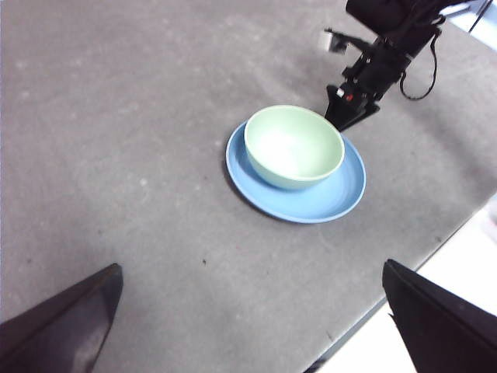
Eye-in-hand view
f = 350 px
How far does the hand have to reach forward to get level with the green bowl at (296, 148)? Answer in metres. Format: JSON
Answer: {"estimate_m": 0.423}
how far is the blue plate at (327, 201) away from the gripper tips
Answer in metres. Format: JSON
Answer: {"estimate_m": 0.373}
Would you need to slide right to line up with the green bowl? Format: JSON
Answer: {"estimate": true}
